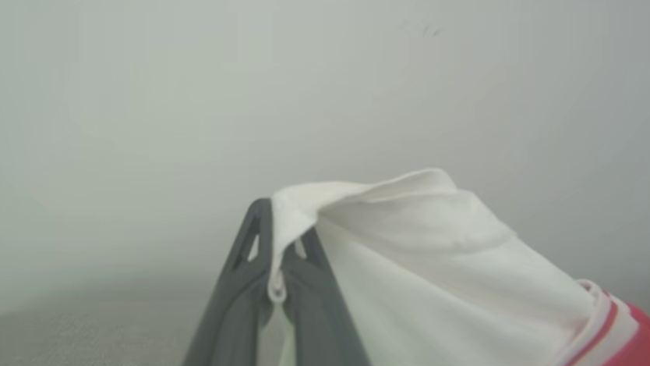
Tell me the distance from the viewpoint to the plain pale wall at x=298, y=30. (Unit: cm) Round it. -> Approx. 39 cm.
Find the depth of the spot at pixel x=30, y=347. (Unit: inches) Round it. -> Approx. 13 in.
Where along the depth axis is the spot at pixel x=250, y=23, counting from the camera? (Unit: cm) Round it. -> Approx. 38 cm.
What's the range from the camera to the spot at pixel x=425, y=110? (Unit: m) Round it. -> Approx. 0.44 m.
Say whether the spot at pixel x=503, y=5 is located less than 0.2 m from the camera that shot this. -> No.
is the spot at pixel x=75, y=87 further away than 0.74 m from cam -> No.
